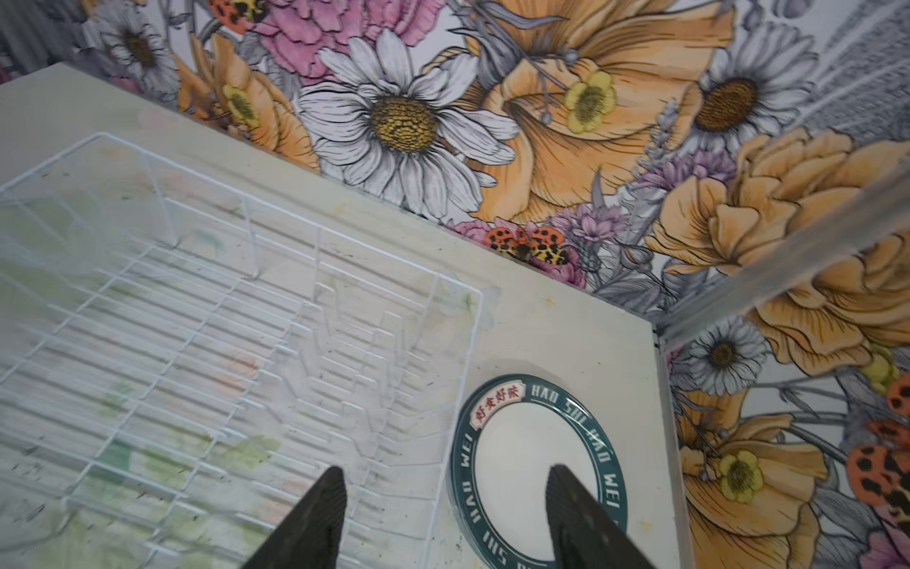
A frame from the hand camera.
With respect to the gripper, is the dish rack at (225, 350) located on the left or on the right?
left
Please tell me the depth of the dish rack at (225, 350) as seen from the camera. (Unit: cm)
36.9
